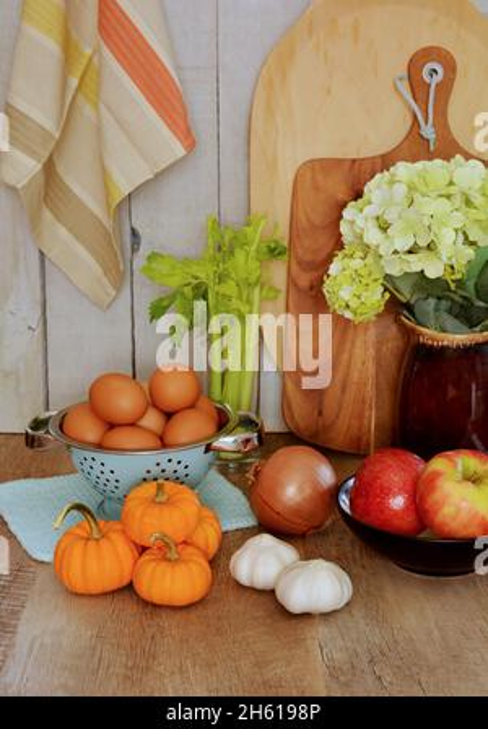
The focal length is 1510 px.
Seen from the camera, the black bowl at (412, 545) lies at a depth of 126.2 cm.
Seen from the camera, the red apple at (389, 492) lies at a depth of 129.8 cm.
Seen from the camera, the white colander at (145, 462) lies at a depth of 136.9 cm.
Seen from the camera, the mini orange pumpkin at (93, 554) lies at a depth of 127.8 cm.
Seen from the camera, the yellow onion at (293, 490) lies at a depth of 136.9 cm.
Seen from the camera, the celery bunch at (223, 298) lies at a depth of 155.6 cm.
